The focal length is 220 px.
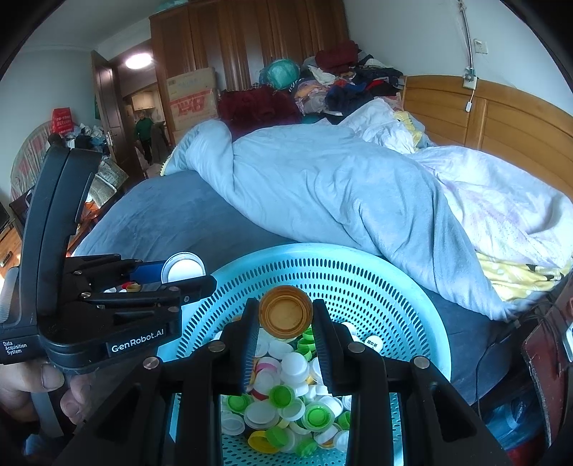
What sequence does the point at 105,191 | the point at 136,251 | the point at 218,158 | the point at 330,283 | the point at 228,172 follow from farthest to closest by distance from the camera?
the point at 105,191, the point at 218,158, the point at 228,172, the point at 136,251, the point at 330,283

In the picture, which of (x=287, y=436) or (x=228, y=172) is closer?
(x=287, y=436)

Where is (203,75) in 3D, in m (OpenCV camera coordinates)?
(-0.624, -1.399, 1.290)

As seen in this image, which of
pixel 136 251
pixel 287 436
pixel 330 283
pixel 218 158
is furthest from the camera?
pixel 218 158

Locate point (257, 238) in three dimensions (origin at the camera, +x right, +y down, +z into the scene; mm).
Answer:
(-63, -26, 591)

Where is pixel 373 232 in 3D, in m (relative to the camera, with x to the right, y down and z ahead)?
(0.192, -0.034, 0.431)

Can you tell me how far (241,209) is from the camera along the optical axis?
0.664 metres

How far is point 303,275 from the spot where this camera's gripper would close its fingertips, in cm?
24.2

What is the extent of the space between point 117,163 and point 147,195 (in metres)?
1.323

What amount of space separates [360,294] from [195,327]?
259mm

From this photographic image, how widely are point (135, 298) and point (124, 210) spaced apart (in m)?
1.068

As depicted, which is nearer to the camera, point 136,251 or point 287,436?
point 287,436

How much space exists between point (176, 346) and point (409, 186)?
1.899ft

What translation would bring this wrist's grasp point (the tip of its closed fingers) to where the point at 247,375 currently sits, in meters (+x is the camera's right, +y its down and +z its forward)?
(-0.014, 0.013, -0.054)

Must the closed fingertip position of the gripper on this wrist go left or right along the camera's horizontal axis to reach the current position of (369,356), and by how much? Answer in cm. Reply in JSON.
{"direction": "right", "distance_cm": 3.2}

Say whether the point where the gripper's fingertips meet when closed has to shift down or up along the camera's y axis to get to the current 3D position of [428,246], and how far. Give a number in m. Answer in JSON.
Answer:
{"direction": "up", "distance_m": 0.042}

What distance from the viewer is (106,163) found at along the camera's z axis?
1503mm

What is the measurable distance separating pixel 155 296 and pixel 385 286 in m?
0.290

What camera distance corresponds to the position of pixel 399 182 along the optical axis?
19.27 inches

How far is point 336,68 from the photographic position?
1282 mm

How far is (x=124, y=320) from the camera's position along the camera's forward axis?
0.294 feet

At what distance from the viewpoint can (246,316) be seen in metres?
0.104

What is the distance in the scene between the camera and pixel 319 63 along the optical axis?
4.396 feet

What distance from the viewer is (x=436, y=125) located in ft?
2.907

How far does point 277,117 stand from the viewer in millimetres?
1420

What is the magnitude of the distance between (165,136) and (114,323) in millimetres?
4468

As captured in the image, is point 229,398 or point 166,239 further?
point 166,239
